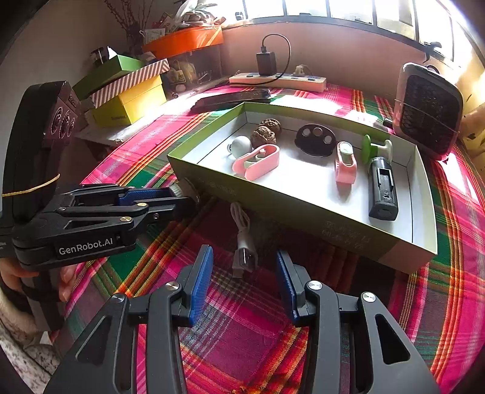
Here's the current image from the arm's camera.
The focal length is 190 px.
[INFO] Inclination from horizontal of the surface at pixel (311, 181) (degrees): 1 deg
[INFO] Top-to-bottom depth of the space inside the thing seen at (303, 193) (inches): 1.4 inches
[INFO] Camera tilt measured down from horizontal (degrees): 47 deg
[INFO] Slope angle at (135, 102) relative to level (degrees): 84 deg
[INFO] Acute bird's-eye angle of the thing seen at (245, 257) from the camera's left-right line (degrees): 88 deg
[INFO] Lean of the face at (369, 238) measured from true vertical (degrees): 1 deg
